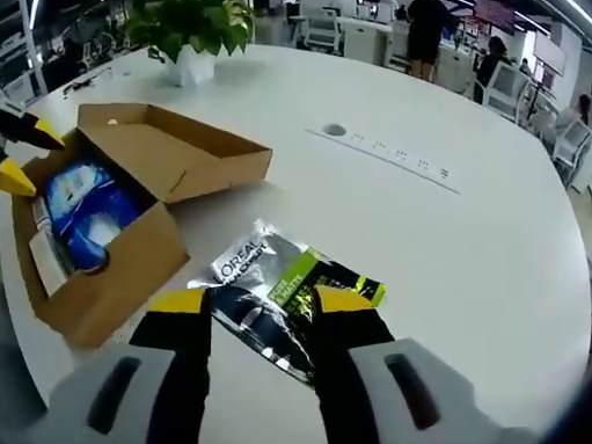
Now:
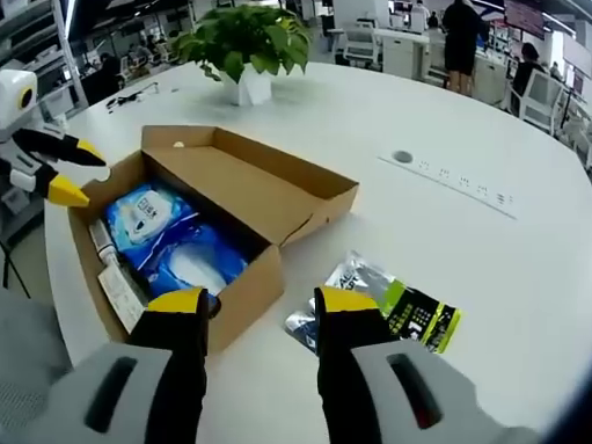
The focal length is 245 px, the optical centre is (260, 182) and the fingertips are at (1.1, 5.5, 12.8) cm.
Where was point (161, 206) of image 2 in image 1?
[88, 178]
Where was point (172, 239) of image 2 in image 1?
[91, 205]
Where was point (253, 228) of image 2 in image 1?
[147, 189]
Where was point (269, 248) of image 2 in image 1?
[155, 205]
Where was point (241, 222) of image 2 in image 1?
[140, 183]
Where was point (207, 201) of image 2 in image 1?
[119, 168]
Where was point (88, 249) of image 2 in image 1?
[27, 222]
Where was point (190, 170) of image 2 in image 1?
[113, 143]
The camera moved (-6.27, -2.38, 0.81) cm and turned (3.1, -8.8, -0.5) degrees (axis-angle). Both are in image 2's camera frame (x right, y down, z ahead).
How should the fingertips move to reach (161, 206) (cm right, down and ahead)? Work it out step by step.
Same point in image 1: (88, 178)
Lens distortion: too large to triangulate
Depth ≈ 30.0 cm
Right of the camera ≈ -12.8 cm
Down from the camera ≈ 3.2 cm
From the fingertips = (right, down, depth) - fingertips = (-12.8, 3.2, 30.0) - (1.1, 5.5, 12.8) = (-13.9, -2.3, 17.2) cm
Between the fingers? no
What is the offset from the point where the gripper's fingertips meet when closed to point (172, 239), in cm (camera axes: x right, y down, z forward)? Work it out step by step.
Same point in image 1: (91, 205)
Lens distortion: too large to triangulate
Depth ≈ 25.7 cm
Right of the camera ≈ -9.8 cm
Down from the camera ≈ 6.4 cm
From the fingertips = (right, down, depth) - fingertips = (-9.8, 6.4, 25.7) - (1.1, 5.5, 12.8) = (-10.9, 0.9, 12.9) cm
Between the fingers? no
